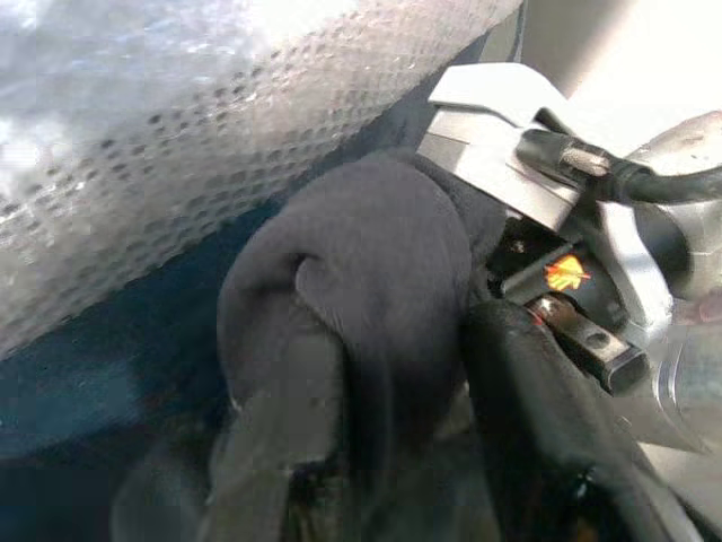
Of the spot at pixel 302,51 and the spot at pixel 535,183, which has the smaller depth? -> The spot at pixel 535,183.
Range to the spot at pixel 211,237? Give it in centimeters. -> ~18.7 centimeters.
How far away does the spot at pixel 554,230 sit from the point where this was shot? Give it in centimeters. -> ~12.5 centimeters.
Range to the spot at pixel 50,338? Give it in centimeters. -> ~16.6 centimeters.
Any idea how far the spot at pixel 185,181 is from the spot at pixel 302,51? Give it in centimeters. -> ~5.6 centimeters.
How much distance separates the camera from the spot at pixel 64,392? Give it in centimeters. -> ~18.8 centimeters.
